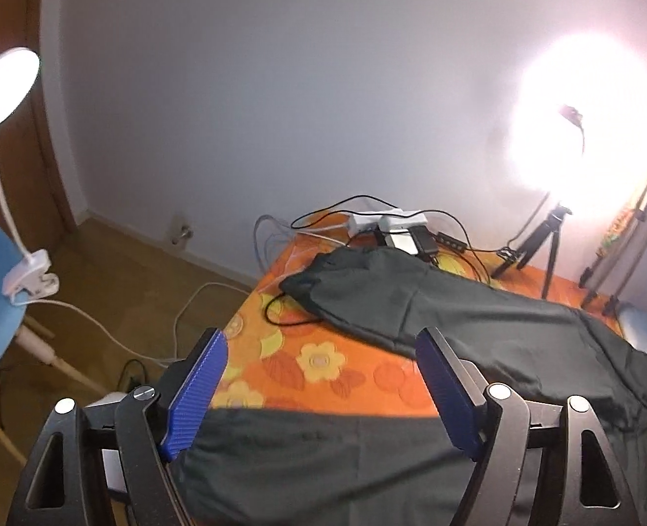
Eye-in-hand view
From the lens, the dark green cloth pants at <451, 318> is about 413 millimetres away.
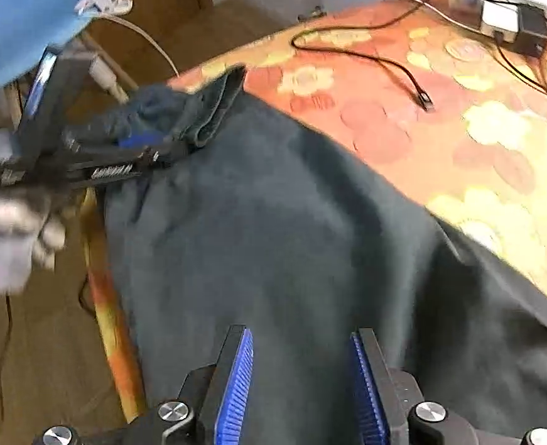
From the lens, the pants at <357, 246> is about 247 millimetres away.
